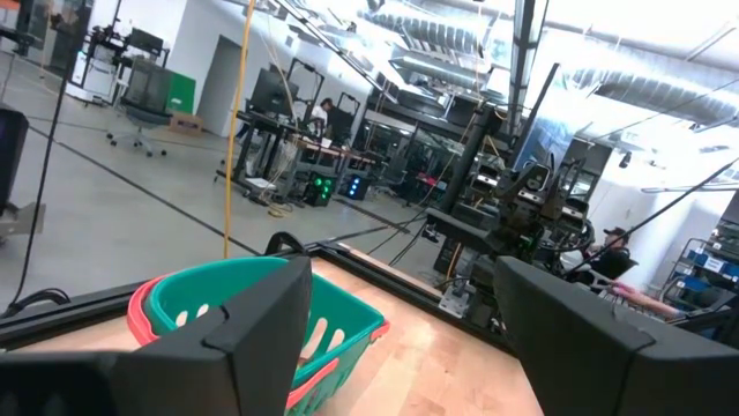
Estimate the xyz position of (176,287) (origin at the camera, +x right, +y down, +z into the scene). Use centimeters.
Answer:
(-17.1, 6.6, 32.5)

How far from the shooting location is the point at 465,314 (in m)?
0.743

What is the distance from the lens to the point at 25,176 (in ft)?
7.414

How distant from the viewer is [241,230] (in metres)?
2.895

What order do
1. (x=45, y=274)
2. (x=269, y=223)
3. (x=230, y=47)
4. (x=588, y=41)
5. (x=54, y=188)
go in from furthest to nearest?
(x=230, y=47)
(x=588, y=41)
(x=269, y=223)
(x=54, y=188)
(x=45, y=274)

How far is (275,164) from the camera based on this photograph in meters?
3.911

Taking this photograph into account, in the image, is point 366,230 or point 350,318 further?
point 366,230

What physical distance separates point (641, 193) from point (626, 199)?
168mm

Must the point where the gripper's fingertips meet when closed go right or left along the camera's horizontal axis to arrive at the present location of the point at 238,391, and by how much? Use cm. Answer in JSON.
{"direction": "left", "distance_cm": 3.2}

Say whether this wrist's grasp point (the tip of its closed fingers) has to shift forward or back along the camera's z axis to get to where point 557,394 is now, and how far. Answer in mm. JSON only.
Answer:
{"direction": "back", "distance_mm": 32}

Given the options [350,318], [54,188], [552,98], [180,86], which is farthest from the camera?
[180,86]

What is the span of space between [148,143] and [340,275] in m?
4.072

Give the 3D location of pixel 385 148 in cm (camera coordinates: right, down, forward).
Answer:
(17.2, -83.8, 499.4)

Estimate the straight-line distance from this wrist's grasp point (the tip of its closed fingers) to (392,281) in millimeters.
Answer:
699

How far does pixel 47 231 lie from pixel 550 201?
7.780 ft

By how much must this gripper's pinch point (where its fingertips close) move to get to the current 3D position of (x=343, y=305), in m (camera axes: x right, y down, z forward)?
(-0.044, 0.094, 0.339)

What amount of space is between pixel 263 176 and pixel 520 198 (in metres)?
3.598

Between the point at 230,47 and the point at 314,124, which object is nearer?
the point at 314,124

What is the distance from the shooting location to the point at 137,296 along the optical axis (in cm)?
29.9

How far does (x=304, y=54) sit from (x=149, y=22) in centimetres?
177.3

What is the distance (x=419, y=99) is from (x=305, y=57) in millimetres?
1606

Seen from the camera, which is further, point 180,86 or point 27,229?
point 180,86

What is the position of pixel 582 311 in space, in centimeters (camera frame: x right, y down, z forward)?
(4.1, 1.9, 7.2)

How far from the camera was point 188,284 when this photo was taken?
1.106 ft

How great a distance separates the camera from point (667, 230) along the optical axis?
402.3 centimetres

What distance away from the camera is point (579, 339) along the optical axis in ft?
0.231

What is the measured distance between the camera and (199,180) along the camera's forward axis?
3.644 meters
